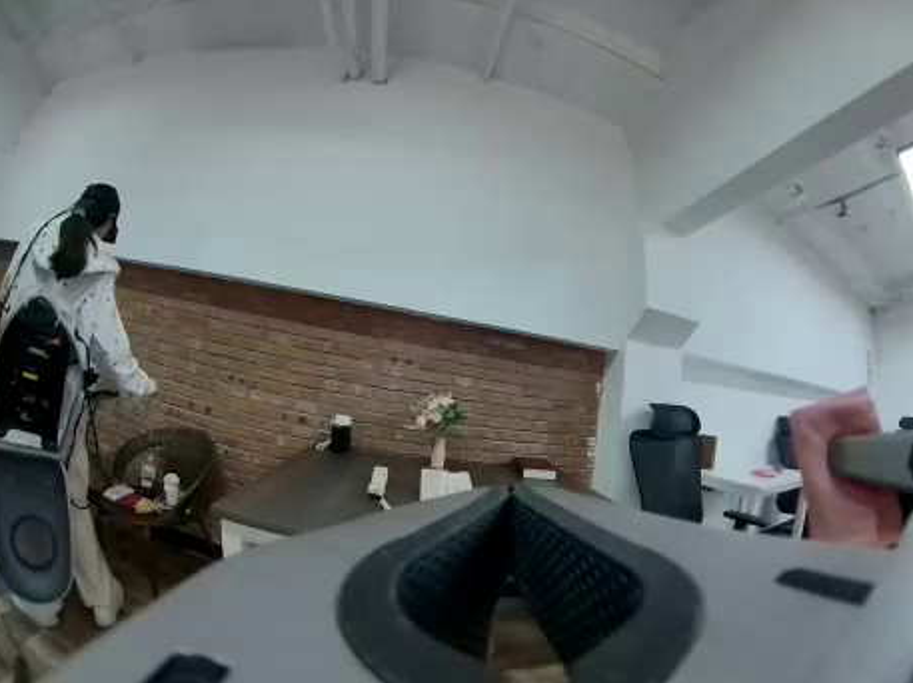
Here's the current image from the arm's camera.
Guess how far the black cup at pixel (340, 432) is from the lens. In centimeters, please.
Roughly 114.4cm
